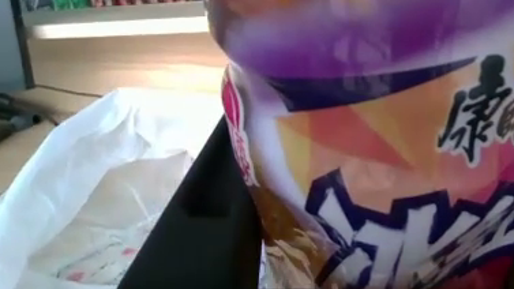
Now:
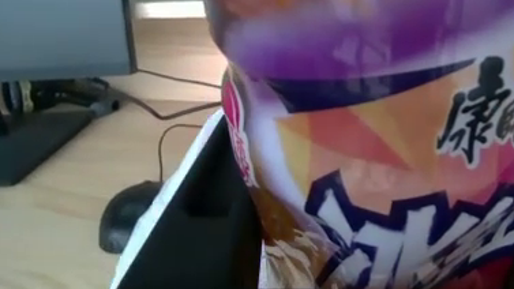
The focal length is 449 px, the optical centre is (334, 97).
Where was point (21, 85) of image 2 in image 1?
out of view
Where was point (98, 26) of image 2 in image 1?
out of view
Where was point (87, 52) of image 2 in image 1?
out of view
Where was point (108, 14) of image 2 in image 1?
out of view
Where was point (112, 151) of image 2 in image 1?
[18, 160]
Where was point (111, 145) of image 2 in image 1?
[19, 154]
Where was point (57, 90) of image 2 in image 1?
out of view
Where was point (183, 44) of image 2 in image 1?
[94, 60]
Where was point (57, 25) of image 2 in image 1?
out of view
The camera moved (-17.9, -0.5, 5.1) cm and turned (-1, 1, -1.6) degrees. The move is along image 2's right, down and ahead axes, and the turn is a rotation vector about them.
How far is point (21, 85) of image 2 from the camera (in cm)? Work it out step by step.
In image 1: out of view, so can't triangulate
Depth by eye ≈ 69.4 cm
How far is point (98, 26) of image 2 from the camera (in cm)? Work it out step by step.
In image 1: out of view, so can't triangulate
Depth by eye ≈ 52.1 cm
